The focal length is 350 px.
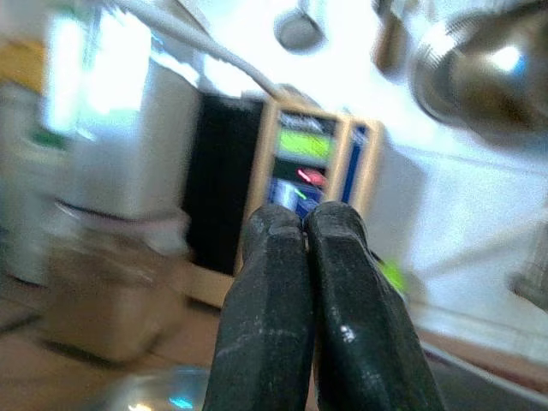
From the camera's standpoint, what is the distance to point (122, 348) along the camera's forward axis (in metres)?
0.323

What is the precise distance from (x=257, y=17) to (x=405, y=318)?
0.613m

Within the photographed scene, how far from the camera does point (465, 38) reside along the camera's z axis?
44.6 cm

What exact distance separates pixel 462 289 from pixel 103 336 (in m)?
0.507

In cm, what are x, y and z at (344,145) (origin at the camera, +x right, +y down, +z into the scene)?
(7.8, -7.0, 39.5)

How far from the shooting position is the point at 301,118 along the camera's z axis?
401mm

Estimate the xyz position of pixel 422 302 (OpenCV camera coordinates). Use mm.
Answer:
(235, 155, 551)

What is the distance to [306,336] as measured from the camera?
57mm

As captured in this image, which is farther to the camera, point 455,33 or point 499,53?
point 455,33

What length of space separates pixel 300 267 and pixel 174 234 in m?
0.303

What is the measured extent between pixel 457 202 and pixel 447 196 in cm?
1.8

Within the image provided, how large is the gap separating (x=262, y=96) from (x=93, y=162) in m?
0.204

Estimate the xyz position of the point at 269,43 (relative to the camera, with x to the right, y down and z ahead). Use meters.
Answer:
(-0.012, -0.273, 0.571)

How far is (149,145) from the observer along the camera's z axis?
316mm

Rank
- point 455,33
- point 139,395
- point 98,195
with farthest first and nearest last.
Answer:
point 455,33 > point 98,195 > point 139,395

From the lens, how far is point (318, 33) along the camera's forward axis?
548 millimetres

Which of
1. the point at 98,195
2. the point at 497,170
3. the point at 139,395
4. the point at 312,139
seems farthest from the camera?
the point at 497,170

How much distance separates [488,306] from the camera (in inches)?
21.12

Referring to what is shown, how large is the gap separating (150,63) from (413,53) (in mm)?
412

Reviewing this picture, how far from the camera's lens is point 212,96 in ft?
1.395

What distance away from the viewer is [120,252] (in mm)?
312

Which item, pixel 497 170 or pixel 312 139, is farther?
pixel 497 170

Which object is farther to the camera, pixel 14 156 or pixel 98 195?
pixel 14 156
